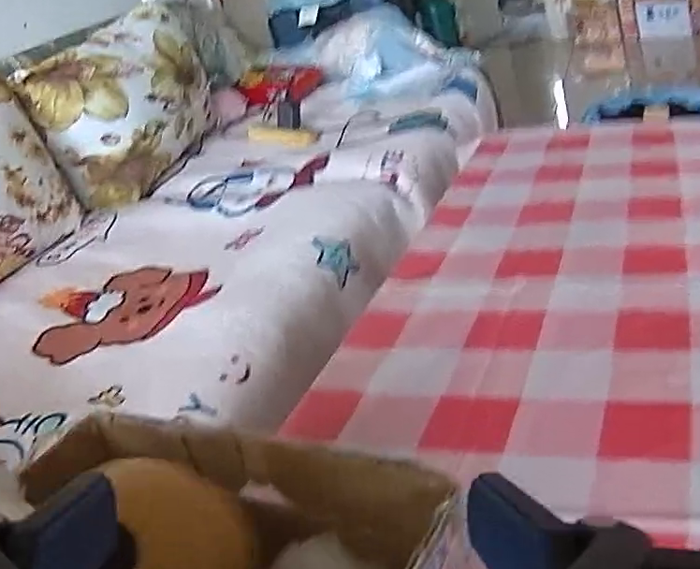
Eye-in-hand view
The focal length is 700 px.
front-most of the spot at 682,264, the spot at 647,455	spot at 647,455
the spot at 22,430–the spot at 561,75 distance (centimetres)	305.3
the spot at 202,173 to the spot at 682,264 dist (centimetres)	98.5
